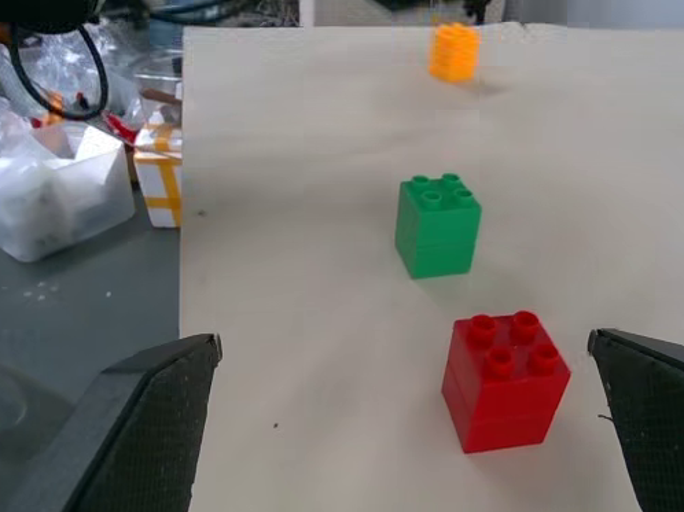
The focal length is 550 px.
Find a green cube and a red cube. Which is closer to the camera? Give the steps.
Green cube: pixel (438, 212), depth ≈ 24.8 cm
Red cube: pixel (506, 379), depth ≈ 17.4 cm
Comparison: 17.4 < 24.8
Answer: red cube
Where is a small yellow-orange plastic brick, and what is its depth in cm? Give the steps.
Location: (456, 43)
Edges: (450, 80), (459, 24)
Apparent size = √((459 - 450)² + (80 - 24)²) = 57 px
Physical size ≈ 5.0 cm
Distance from the camera = focal length × physical size / apparent size = 550 × 5.0 / 57 = 48.2 cm
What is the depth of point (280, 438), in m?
0.195
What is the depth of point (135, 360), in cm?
8.2
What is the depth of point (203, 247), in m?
0.283
